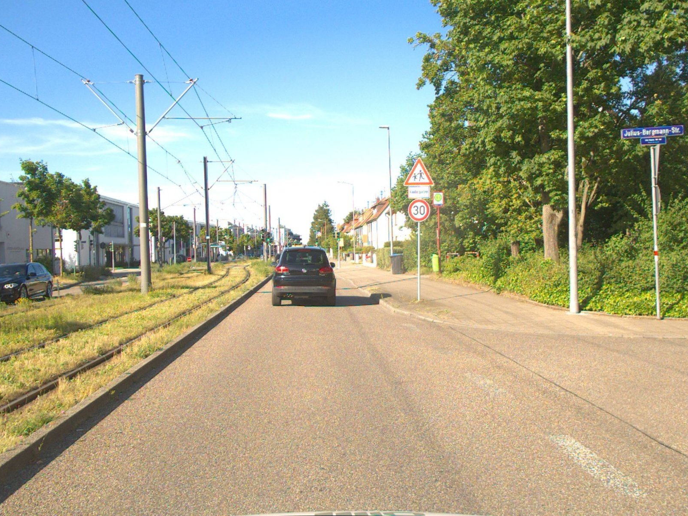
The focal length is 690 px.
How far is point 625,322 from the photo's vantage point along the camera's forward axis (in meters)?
14.0

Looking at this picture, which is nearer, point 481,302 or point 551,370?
point 551,370

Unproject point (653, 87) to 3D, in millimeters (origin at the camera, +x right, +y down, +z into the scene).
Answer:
(9470, -4972, 21381)

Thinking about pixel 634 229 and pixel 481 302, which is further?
pixel 634 229

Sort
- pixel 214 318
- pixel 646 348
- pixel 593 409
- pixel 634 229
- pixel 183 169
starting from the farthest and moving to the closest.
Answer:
pixel 183 169 → pixel 634 229 → pixel 214 318 → pixel 646 348 → pixel 593 409

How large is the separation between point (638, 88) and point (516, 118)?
19.3 ft

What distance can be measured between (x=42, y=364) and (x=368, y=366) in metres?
4.35

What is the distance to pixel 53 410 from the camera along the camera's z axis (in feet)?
21.9

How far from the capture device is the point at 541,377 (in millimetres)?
8750

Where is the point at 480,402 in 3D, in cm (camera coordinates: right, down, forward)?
(143, 144, 727)

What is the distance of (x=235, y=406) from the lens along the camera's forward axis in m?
7.03

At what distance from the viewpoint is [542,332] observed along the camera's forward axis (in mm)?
13279

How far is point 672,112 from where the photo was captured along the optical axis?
1792 cm

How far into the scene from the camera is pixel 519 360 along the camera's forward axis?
32.5ft

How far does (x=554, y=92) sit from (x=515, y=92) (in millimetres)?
962

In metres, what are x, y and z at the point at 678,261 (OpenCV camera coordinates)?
(7.48, 0.08, 15.65)

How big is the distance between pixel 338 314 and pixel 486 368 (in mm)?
8109

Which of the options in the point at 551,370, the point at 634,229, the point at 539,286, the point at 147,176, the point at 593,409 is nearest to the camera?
the point at 593,409

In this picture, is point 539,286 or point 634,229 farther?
point 634,229

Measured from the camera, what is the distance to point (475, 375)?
8792mm

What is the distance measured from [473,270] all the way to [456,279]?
1720 millimetres

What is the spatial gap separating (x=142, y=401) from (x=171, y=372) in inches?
69.6

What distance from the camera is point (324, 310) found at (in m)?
18.6
